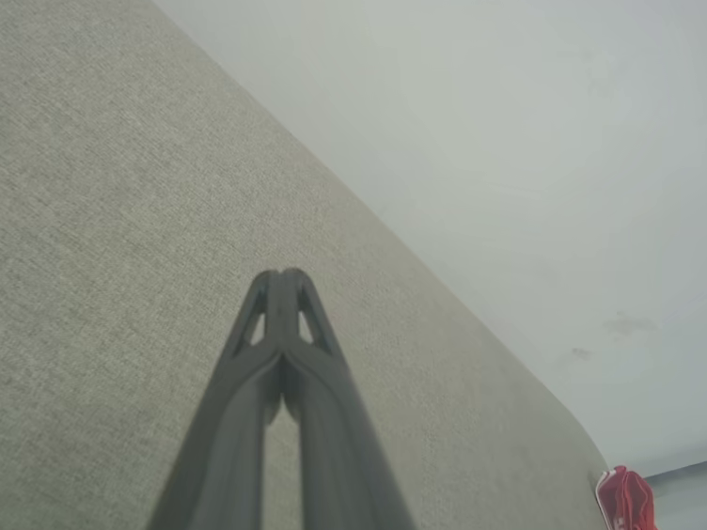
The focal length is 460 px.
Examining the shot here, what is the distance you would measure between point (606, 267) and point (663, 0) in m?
0.394

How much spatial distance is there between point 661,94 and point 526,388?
0.414 metres

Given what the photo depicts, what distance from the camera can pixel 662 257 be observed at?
2.519ft

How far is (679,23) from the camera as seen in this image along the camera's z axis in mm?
558

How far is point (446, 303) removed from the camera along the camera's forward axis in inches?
18.71

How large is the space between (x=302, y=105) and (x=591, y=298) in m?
0.584

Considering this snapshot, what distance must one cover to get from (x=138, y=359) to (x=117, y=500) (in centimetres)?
5.3

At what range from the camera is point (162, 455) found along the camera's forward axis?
17.4 cm

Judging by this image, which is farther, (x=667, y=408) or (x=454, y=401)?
(x=667, y=408)

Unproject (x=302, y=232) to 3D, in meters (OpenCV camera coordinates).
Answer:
(-0.037, -0.024, 0.327)

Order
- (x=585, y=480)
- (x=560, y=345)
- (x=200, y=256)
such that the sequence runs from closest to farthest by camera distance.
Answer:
(x=200, y=256), (x=585, y=480), (x=560, y=345)

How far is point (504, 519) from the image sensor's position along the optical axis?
34.2 cm

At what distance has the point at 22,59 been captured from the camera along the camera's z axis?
209 millimetres

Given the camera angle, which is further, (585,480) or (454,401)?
(585,480)

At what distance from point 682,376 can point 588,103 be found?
0.622m

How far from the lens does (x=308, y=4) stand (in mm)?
543

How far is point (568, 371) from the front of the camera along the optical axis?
94.4 centimetres

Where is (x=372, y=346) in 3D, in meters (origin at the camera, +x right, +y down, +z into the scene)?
(0.013, 0.056, 0.321)

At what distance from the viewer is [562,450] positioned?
51.1 cm

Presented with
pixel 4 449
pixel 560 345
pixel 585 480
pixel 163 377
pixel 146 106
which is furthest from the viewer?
pixel 560 345

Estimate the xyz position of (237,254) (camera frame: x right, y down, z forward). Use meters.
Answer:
(-0.067, -0.006, 0.261)

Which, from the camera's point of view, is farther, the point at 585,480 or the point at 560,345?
the point at 560,345

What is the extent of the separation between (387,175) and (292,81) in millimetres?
193
